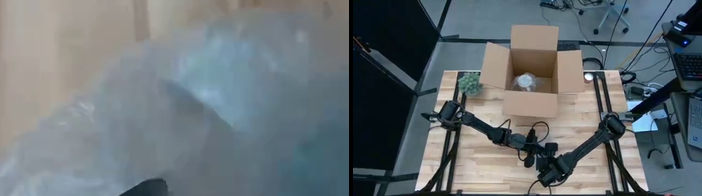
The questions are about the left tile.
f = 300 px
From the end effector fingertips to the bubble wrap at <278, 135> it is 4 cm.
